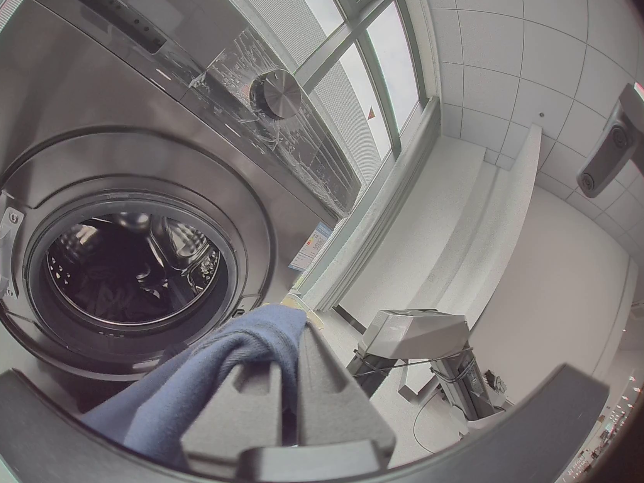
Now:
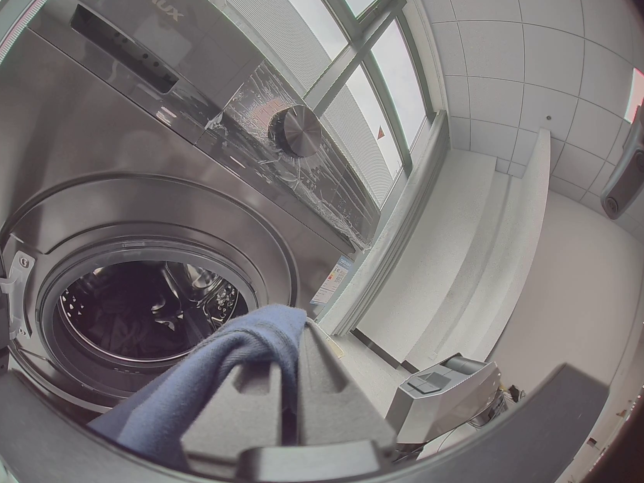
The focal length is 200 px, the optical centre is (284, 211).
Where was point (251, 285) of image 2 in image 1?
[230, 243]
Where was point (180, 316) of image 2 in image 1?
[164, 284]
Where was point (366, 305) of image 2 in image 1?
[349, 282]
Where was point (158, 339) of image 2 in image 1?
[142, 305]
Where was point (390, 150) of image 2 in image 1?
[380, 131]
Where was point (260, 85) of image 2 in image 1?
[243, 48]
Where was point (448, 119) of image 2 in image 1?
[440, 106]
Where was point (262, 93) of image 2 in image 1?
[244, 56]
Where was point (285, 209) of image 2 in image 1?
[263, 169]
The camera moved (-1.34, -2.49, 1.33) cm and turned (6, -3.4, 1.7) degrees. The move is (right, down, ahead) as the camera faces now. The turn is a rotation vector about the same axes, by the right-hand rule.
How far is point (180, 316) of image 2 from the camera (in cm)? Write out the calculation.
In image 1: (164, 284)
Lens distortion: too large to triangulate
Depth by eye ≈ 51.6 cm
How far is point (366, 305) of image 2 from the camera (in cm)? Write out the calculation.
In image 1: (349, 282)
Lens distortion: too large to triangulate
Depth by eye ≈ 199.8 cm
